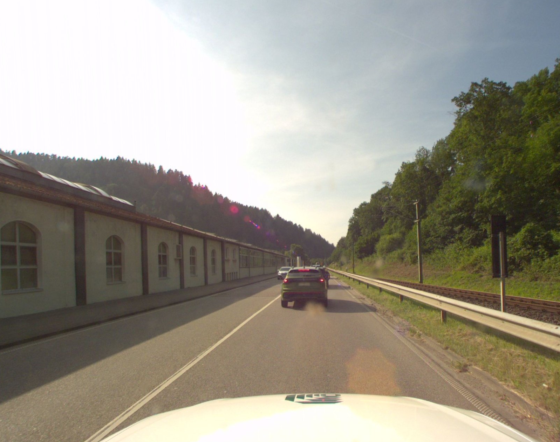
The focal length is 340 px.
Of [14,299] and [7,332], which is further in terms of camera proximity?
[14,299]

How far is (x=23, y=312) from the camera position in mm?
11177

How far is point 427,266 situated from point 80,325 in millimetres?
42070

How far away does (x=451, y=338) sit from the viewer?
19.2 feet

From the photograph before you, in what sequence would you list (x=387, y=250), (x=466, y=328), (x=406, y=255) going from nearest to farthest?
(x=466, y=328) < (x=406, y=255) < (x=387, y=250)

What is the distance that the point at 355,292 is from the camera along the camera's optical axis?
62.6 ft

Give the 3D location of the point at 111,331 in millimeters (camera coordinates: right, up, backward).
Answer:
(-4020, -2676, -8304)

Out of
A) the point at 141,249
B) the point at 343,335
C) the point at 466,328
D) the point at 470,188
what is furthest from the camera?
the point at 470,188

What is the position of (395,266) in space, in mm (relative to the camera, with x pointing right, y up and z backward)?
(20042, -7814, -56556)

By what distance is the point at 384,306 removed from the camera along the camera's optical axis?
11.1 meters

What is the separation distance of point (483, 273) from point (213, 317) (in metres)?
27.7

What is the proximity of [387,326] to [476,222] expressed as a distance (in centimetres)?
3621

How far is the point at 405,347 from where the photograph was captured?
19.6 feet

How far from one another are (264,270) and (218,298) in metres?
42.0

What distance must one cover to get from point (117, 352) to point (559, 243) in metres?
28.1

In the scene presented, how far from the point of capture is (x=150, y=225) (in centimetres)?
1970

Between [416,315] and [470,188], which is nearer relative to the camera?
[416,315]

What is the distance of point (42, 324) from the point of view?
932 cm

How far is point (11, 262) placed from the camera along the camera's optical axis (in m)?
11.2

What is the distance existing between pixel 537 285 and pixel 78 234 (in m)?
25.2

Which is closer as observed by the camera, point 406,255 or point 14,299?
point 14,299

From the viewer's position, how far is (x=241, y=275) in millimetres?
40490

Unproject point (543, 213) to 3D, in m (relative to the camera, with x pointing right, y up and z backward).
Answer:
(27.76, 0.77, -33.83)
